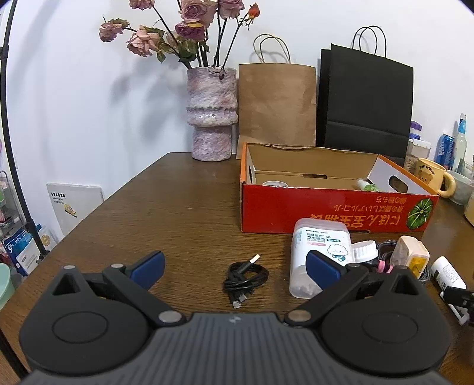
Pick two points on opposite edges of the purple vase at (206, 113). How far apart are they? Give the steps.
Actual size ≈ 12.4 cm
Edges: (187, 114), (236, 113)
Size in the image = √((236 - 187)² + (114 - 113)²) = 49 px
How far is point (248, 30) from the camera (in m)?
0.504
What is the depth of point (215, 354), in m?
0.044
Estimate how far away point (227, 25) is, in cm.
50.2
